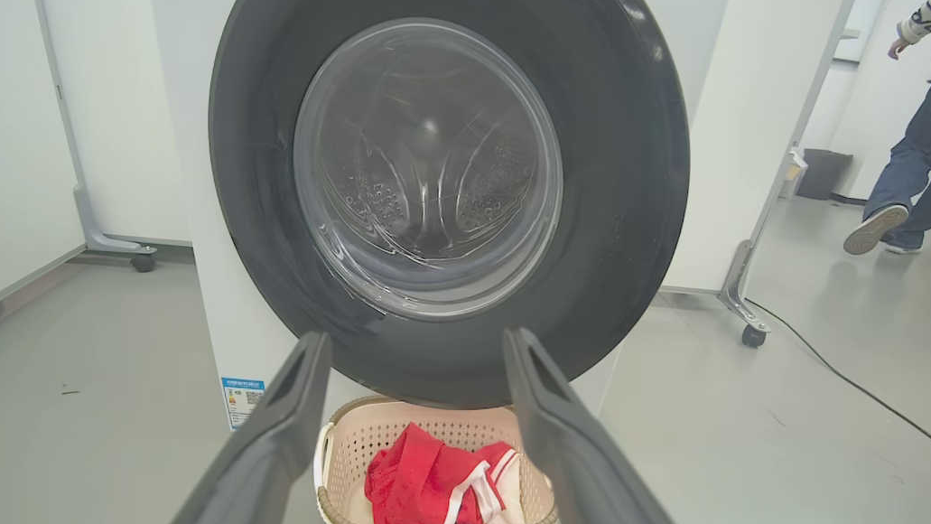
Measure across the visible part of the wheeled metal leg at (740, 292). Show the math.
Physical size: about 23.6 cm
Edges: (733, 258), (751, 346)
Apparent size = sqrt((751 - 733)^2 + (346 - 258)^2) = 90 px
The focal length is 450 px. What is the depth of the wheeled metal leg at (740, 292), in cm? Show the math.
Depth = focal length * physical size / apparent size = 450 * 23.6 / 90 = 118.0 cm
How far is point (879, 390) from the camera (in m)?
1.02
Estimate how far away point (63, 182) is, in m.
1.05
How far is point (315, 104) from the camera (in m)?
0.49
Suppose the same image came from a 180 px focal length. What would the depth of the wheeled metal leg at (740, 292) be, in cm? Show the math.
Depth = focal length * physical size / apparent size = 180 * 23.6 / 90 = 47.2 cm
